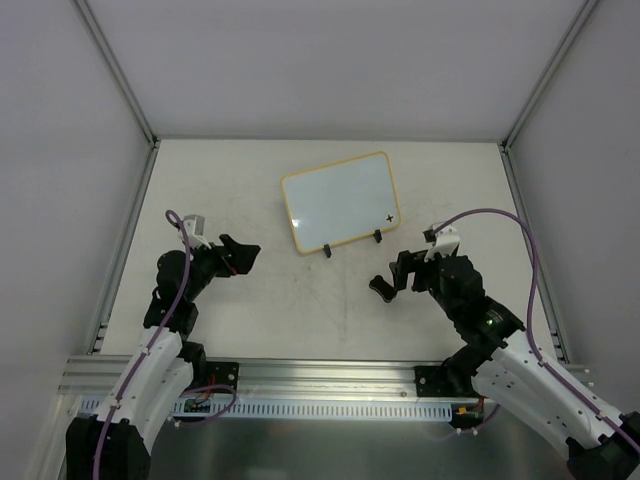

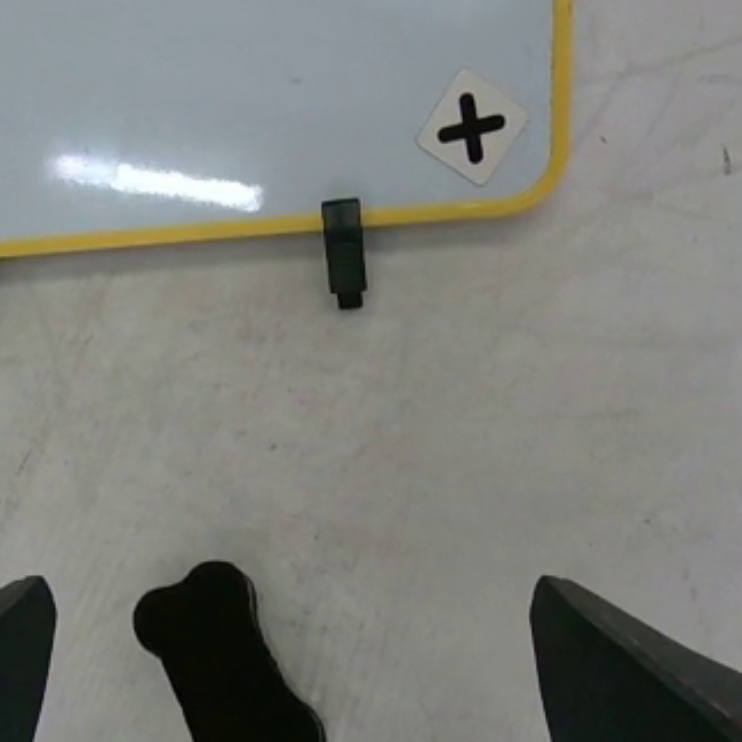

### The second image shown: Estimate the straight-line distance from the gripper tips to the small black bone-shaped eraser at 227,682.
~5 inches

